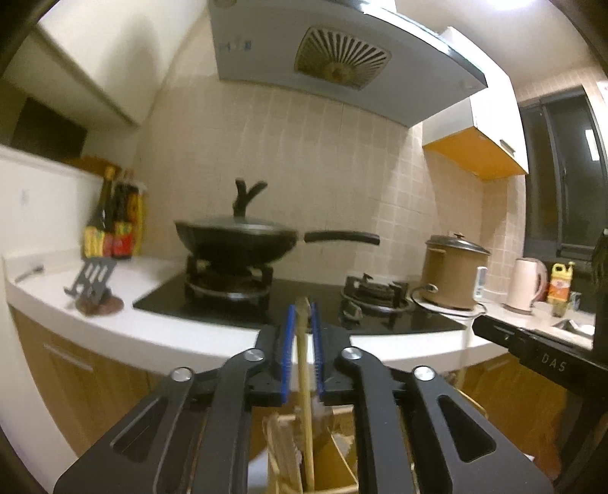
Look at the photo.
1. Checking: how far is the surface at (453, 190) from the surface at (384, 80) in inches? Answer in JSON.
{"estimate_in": 26.9}
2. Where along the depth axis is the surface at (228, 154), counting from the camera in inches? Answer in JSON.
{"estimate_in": 30.9}
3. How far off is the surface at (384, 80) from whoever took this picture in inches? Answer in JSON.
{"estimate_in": 25.7}
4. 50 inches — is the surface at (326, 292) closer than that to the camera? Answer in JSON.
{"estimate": true}
